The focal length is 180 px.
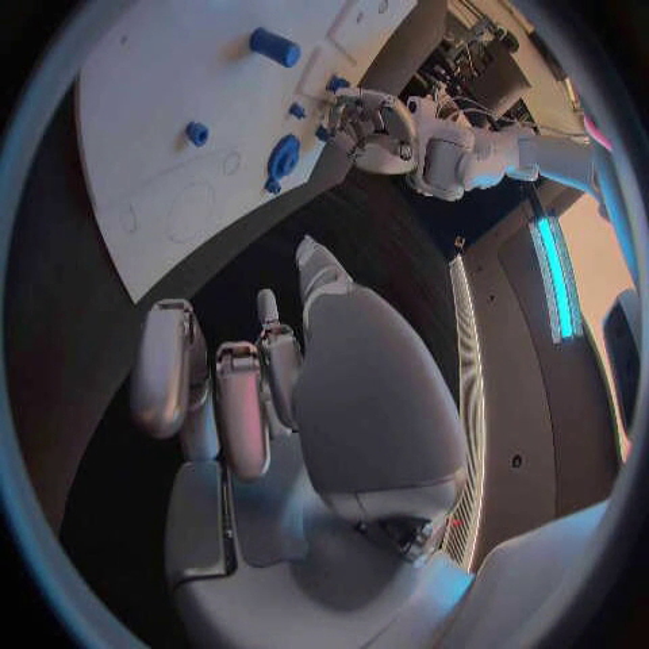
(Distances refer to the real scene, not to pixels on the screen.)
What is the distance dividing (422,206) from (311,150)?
2.398 m

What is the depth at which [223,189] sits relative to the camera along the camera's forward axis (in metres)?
0.179

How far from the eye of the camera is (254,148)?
0.173 metres

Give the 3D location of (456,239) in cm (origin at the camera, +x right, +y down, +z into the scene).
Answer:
(191.0, -93.9, 200.7)

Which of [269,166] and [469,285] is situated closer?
[269,166]

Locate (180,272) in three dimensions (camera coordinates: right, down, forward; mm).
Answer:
(-198, -59, 212)

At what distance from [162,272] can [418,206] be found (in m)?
2.663

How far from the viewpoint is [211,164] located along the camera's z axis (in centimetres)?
13.5

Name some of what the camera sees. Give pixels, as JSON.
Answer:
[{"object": "palm", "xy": [340, 406]}]

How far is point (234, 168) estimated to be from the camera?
0.555 ft

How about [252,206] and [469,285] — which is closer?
[252,206]

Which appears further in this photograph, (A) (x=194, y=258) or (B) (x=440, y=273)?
(B) (x=440, y=273)

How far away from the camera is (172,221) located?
135mm

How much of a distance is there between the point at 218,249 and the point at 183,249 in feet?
0.337

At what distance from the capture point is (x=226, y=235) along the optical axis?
27.0 cm

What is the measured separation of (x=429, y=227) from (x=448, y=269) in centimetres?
52.0

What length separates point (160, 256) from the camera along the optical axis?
145 millimetres

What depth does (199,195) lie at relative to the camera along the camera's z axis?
0.489ft
